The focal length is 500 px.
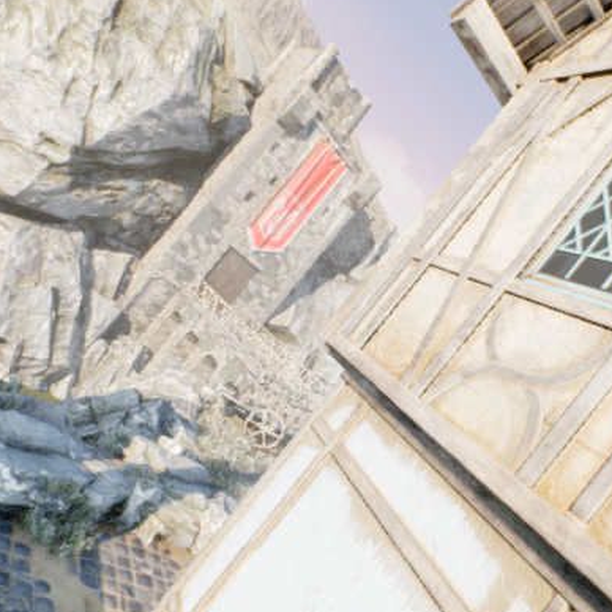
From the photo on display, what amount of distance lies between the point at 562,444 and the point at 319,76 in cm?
4003

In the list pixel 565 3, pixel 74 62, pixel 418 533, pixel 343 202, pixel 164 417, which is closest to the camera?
pixel 418 533

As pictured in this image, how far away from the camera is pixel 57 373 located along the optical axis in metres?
29.3

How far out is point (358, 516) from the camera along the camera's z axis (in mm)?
3074

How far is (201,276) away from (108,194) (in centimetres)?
687

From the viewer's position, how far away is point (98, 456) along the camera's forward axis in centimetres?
867

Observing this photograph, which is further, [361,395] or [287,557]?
[361,395]

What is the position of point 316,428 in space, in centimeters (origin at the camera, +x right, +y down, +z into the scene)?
(10, 98, 396)

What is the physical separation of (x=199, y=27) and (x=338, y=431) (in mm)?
31929

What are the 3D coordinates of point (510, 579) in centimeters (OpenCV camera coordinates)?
(94, 126, 211)

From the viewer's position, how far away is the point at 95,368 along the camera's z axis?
31.3 meters

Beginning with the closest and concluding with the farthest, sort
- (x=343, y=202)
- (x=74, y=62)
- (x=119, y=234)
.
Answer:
(x=74, y=62) → (x=119, y=234) → (x=343, y=202)

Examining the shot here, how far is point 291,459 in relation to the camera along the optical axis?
4011 mm

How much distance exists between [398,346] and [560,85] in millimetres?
2575

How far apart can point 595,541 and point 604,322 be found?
42.2 inches

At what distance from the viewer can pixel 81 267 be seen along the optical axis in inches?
1204

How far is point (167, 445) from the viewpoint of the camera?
33.3 ft

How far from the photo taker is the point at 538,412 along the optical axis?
91.1 inches

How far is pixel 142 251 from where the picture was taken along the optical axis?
35.1 m

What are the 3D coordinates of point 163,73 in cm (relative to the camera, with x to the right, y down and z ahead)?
(-739, -1236, 2966)

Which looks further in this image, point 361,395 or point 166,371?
point 166,371

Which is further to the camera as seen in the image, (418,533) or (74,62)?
(74,62)

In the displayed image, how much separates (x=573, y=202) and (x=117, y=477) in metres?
7.40
